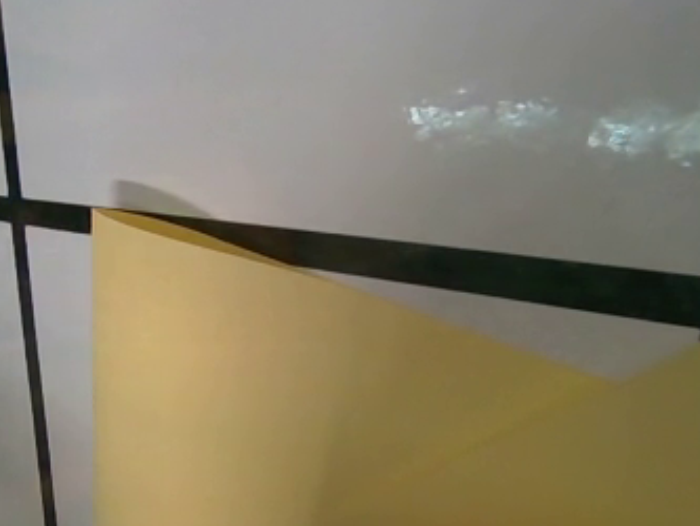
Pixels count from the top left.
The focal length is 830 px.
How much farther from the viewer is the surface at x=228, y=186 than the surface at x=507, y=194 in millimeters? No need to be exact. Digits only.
21
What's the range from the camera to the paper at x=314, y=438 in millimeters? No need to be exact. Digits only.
90
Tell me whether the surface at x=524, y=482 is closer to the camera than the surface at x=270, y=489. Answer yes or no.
yes
